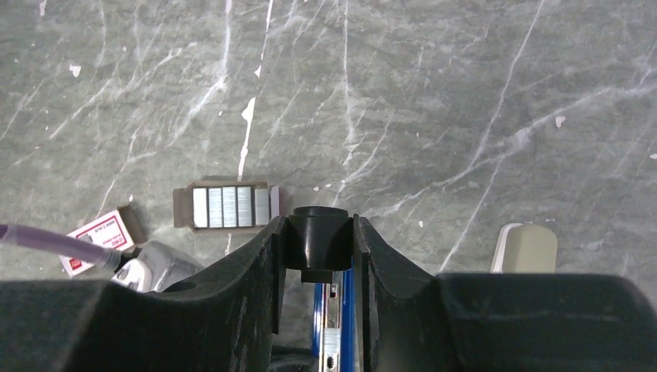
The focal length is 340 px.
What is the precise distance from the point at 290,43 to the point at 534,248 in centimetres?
25.7

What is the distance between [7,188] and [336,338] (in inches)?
13.57

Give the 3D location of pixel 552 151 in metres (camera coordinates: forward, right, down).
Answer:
(0.274, 0.180, -0.027)

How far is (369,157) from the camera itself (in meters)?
0.289

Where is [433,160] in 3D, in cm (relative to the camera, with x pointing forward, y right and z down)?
(28.4, 8.3, -2.0)

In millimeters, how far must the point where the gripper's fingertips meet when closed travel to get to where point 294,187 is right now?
150

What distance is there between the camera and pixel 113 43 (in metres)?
0.316

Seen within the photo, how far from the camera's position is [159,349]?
4.9 centimetres

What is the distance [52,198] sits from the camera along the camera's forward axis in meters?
0.318

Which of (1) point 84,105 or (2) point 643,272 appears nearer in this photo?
(2) point 643,272

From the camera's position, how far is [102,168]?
31.3 cm

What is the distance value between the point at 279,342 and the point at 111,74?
0.294 m

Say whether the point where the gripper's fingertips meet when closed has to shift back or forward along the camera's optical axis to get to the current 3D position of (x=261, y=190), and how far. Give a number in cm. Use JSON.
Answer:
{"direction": "forward", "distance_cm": 14.3}

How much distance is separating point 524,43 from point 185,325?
323mm

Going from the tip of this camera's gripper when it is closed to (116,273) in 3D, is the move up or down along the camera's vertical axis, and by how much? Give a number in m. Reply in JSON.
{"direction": "down", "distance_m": 0.028}

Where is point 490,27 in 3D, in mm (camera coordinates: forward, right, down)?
(282, 132, -133)

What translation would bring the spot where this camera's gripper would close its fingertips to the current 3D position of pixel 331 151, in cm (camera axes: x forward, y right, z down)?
(14.3, 0.3, -4.7)

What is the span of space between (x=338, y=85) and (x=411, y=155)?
0.287ft

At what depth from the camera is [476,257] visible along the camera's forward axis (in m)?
0.278

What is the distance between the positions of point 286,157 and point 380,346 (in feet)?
0.773

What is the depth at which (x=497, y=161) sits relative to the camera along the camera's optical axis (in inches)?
10.97

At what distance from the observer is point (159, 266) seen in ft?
0.535

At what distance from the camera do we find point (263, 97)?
0.300 m

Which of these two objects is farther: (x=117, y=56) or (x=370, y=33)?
(x=117, y=56)

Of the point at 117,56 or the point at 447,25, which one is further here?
the point at 117,56
